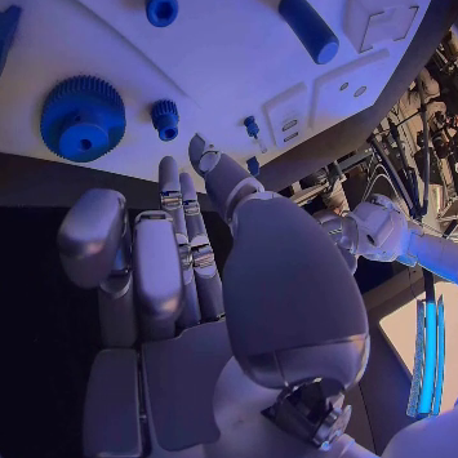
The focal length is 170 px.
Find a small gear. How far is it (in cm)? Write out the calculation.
Pixel: (167, 115)
Opposite edges: (165, 99), (165, 141)
Size in the image = 141 - 99 = 42 px
Physical size: about 2.9 cm
Depth = focal length * physical size / size in the image = 170 * 2.9 / 42 = 11.7 cm
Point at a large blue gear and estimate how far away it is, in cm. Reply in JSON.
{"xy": [83, 118], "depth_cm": 7.9}
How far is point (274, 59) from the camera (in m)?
0.12
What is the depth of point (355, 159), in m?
1.16
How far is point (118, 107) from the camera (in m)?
0.10
